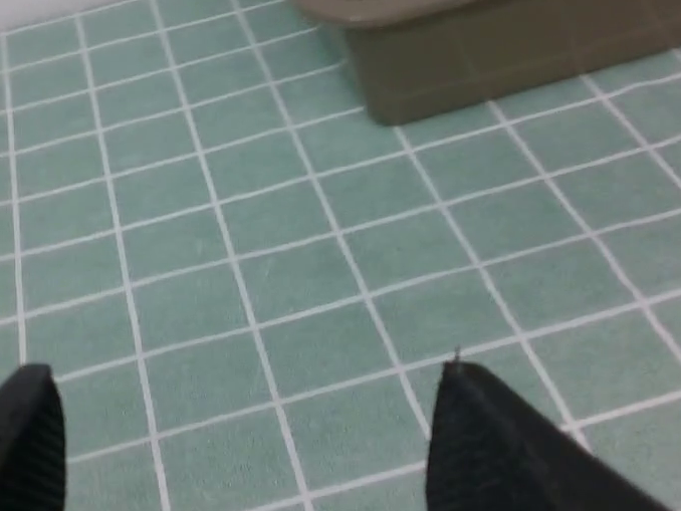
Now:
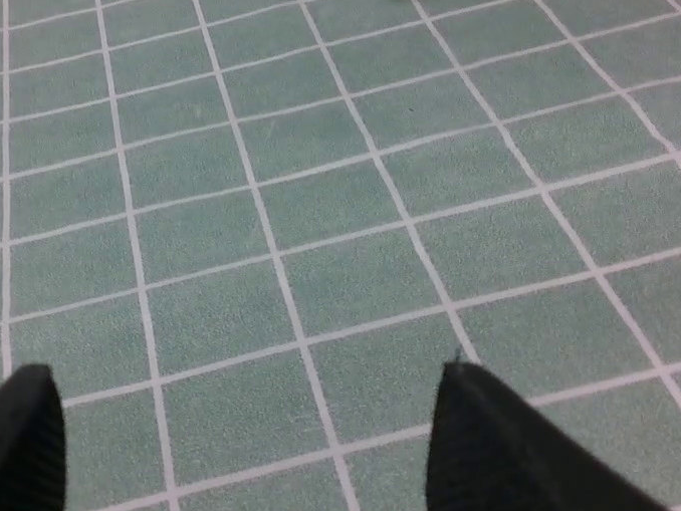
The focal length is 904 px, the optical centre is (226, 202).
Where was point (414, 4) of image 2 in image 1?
[397, 133]
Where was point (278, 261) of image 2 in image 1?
[280, 410]
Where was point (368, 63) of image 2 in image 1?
[356, 196]
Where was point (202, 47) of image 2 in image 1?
[200, 176]
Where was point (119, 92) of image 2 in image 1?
[123, 224]
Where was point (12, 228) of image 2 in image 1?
hidden
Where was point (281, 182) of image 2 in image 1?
[280, 325]
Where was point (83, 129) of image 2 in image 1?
[91, 264]
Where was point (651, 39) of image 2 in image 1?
[618, 176]
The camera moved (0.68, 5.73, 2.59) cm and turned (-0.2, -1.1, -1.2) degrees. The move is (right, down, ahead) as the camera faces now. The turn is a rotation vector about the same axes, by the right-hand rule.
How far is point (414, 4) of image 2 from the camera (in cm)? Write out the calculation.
In image 1: (397, 133)
Lens distortion: small
Corrected for the turn = (397, 133) rotated by (0.2, 1.1, 1.2) degrees = (417, 133)
Parallax in y = 133 - 4 = 129 px
Pixels from centre = 133 - 202 = -69 px
Depth = (focal length * move down - pixels from centre * move ahead) / parallax = (904 * 5.73 - (-69) * 2.59) / 129 = (5179.92 - (-178.71)) / 129 = 5358.63 / 129 = 41.5 cm
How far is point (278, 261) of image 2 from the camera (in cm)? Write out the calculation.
In image 1: (280, 410)
Lens distortion: small
Corrected for the turn = (280, 410) rotated by (0.2, 1.1, 1.2) degrees = (293, 408)
Parallax in y = 408 - 261 = 147 px
Pixels from centre = 408 - 202 = 206 px
Depth = (focal length * move down - pixels from centre * move ahead) / parallax = (904 * 5.73 - 206 * 2.59) / 147 = (5179.92 - 533.54) / 147 = 4646.38 / 147 = 31.6 cm
